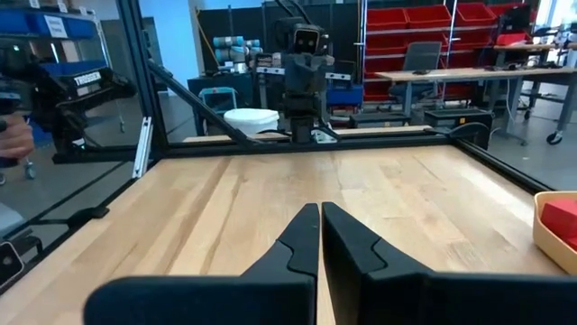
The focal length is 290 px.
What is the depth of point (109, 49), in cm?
376.1
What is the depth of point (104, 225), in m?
0.459
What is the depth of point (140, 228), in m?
0.445
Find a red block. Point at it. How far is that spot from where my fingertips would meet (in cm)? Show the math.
Where the fingertips would meet: pixel (318, 213), depth ≈ 10.9 cm
Red block: pixel (560, 208), depth ≈ 32.1 cm
Forward = object depth − fingertip depth = 32.1 − 10.9 = 21.2 cm
Right of the fingertips ≈ 28.8 cm
Down from the fingertips ≈ 3.1 cm
Straight-line distance = √(forward² + right² + down²) = √(21.2² + 28.8² + 3.1²) = 35.9 cm
